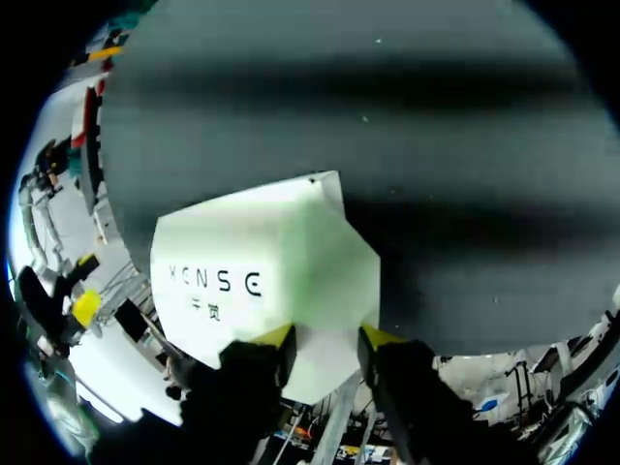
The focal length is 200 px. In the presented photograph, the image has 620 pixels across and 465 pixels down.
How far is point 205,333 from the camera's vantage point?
0.16 meters

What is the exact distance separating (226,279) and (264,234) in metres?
0.05

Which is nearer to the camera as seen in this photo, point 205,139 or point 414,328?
point 205,139

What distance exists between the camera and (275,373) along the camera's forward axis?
0.235 feet

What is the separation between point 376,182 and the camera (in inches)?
5.08

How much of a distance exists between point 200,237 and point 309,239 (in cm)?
10.4

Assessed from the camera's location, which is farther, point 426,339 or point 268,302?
point 426,339

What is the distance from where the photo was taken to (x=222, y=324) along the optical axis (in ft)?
0.49

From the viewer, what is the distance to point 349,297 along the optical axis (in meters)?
0.12

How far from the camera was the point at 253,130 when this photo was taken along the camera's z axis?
0.447 feet

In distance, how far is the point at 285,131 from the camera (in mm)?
130

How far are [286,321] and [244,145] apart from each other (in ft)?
0.47

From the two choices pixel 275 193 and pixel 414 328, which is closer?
pixel 275 193

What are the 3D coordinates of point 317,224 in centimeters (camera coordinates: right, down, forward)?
(-0.4, -1.4, 12.1)

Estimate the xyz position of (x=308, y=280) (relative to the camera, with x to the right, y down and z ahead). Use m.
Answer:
(-0.009, 0.020, 0.124)

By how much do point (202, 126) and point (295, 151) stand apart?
0.11m

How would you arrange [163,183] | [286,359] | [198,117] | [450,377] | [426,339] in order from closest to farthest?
[286,359] < [198,117] < [426,339] < [163,183] < [450,377]

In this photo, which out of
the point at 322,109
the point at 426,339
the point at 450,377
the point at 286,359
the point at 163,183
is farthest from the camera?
the point at 450,377

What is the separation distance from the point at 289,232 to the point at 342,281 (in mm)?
45

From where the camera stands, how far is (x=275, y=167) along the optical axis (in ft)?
0.48

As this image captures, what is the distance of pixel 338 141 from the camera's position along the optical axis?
4.85 inches

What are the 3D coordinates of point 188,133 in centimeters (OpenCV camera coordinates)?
(-14.4, -12.2, 15.5)
